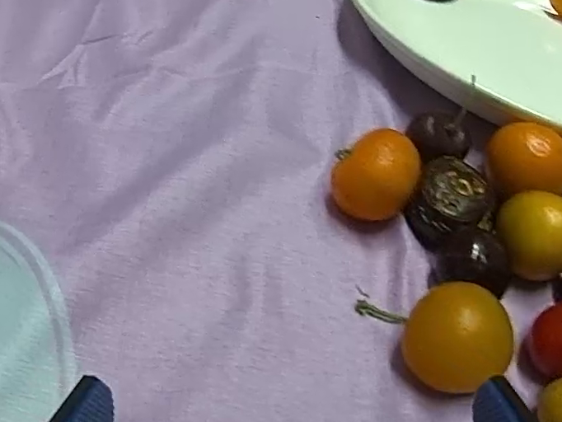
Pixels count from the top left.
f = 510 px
[request] How wide is the orange fruit at (375, 178) where the fingers would close on it?
A) 2.1 cm
B) 3.8 cm
C) 1.1 cm
D) 6.9 cm
[reply] B
[request] How far does the orange fruit at (375, 178) lie from the point of view of this shot?
A) 1.8 cm
B) 4.0 cm
C) 8.5 cm
D) 18.3 cm
[reply] D
